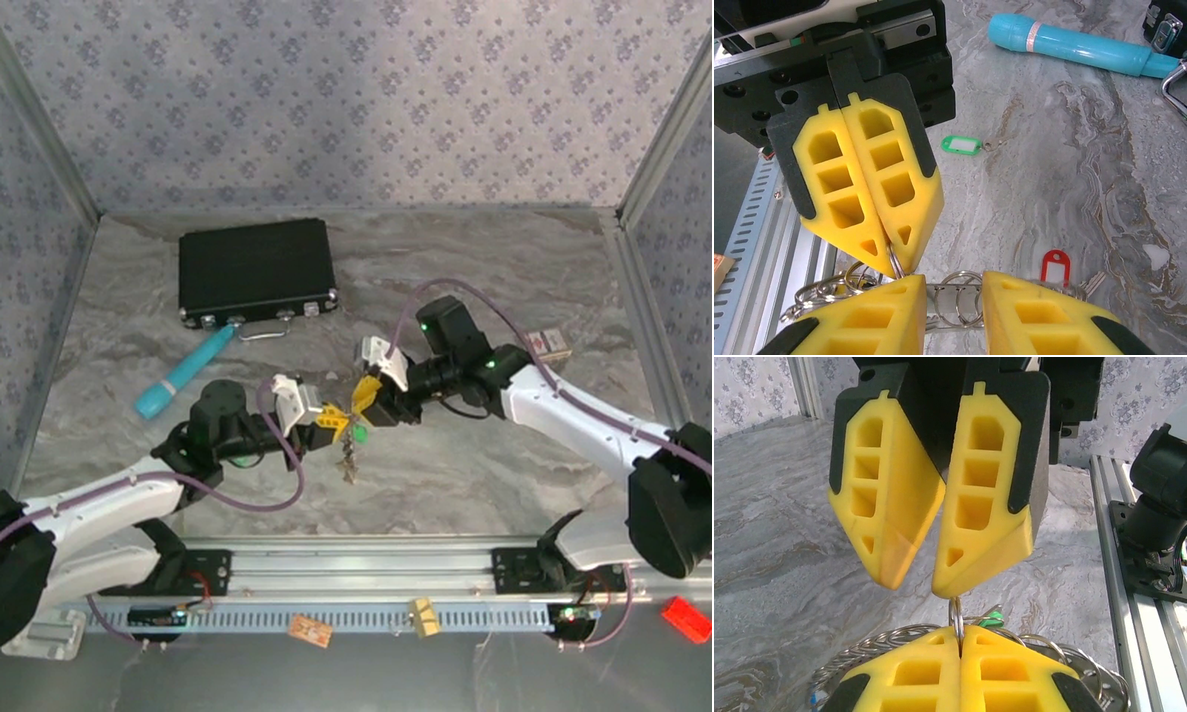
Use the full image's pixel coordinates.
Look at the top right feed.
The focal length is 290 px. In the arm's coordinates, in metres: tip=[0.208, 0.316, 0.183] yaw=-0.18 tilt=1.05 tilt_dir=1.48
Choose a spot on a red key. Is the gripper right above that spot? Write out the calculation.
Red key: pixel (1055, 266)
Spot straight below the gripper: (963, 300)
Offset right in the picture: about 0.063 m
Offset up in the picture: about 0.052 m
Picture right, in the arm's axes = (cos(yaw), sin(yaw)) = (cos(-0.18), sin(-0.18)) = (0.984, -0.179)
Picture up, in the arm's axes = (-sin(yaw), cos(yaw)) = (0.179, 0.984)
Move = offset right * picture right + offset up * picture up = 0.063 * (0.984, -0.179) + 0.052 * (0.179, 0.984) = (0.071, 0.040) m
New position = tip + move = (0.208, 0.316) + (0.071, 0.040) = (0.279, 0.356) m
Length of the move = sqrt(0.071^2 + 0.040^2) = 0.081 m
Lined up (within 0.02 m)? 0.081 >= 0.02, so no
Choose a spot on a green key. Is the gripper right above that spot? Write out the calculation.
Green key: pixel (960, 145)
Spot straight below the gripper: (963, 300)
Offset right in the picture: about -0.015 m
Offset up in the picture: about 0.198 m
Picture right, in the arm's axes = (cos(yaw), sin(yaw)) = (cos(-0.18), sin(-0.18)) = (0.984, -0.179)
Picture up, in the arm's axes = (-sin(yaw), cos(yaw)) = (0.179, 0.984)
Move = offset right * picture right + offset up * picture up = -0.015 * (0.984, -0.179) + 0.198 * (0.179, 0.984) = (0.021, 0.198) m
New position = tip + move = (0.208, 0.316) + (0.021, 0.198) = (0.229, 0.514) m
Length of the move = sqrt(0.021^2 + 0.198^2) = 0.199 m
Lined up (within 0.02 m)? 0.199 >= 0.02, so no
